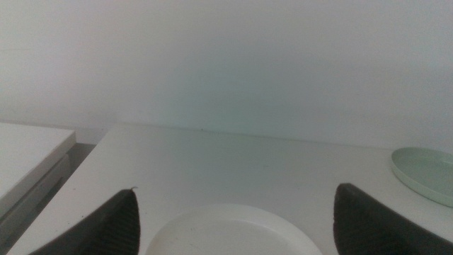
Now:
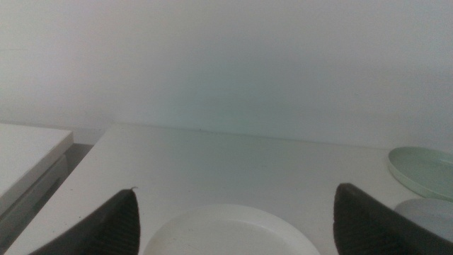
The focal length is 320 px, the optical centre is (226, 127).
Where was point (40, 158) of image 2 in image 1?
[43, 157]
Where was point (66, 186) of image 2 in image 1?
[69, 186]
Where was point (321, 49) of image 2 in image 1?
[323, 49]
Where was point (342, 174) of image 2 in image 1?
[344, 174]
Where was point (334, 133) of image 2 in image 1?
[336, 133]
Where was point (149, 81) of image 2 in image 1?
[151, 81]
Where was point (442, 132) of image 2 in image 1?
[445, 132]
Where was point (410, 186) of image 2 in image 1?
[412, 187]
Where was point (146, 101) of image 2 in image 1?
[148, 101]
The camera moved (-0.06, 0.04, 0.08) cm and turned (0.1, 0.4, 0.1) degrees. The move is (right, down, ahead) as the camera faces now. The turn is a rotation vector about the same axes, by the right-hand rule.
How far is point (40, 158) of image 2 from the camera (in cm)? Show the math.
Same point in image 1: (43, 157)
Lens distortion: small
Corrected for the turn = (43, 157) rotated by (-0.1, -0.4, -0.1) degrees = (40, 158)
Parallax in x = 40 - 40 = 0 px, too small to triangulate
Depth ≈ 51.2 cm
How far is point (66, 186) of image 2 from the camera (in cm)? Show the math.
Same point in image 1: (69, 186)
Lens distortion: small
Corrected for the turn = (69, 186) rotated by (-0.1, -0.4, -0.1) degrees = (66, 187)
Parallax in y = 187 - 186 = 1 px, too small to triangulate
Depth ≈ 44.6 cm
